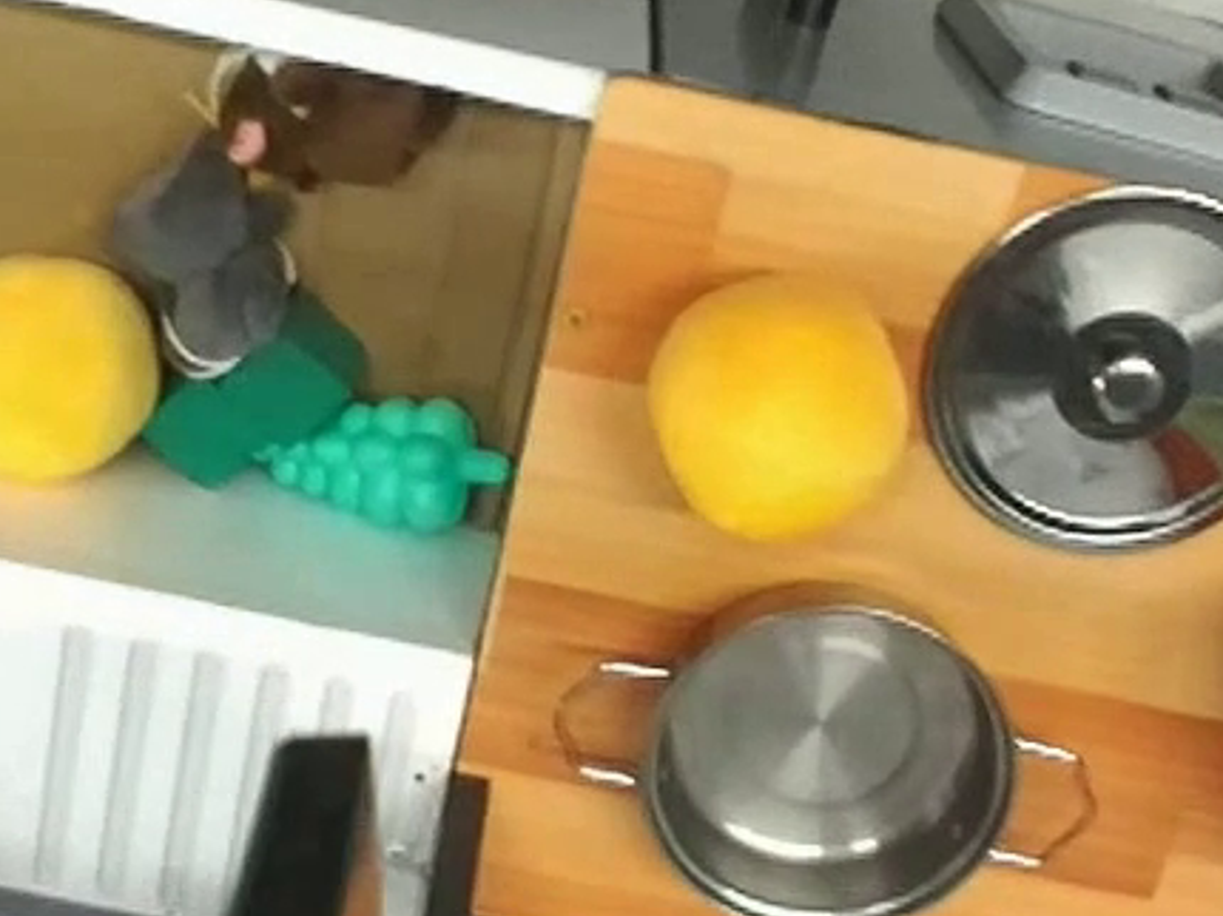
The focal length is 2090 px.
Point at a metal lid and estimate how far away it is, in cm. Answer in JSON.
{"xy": [1127, 342], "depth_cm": 52.0}
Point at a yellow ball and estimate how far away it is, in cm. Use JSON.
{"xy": [772, 365], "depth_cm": 49.0}
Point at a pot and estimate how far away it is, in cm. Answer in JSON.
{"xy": [823, 778], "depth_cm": 58.2}
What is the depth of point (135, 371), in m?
0.613
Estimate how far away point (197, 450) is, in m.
0.636
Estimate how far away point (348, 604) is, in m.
0.593
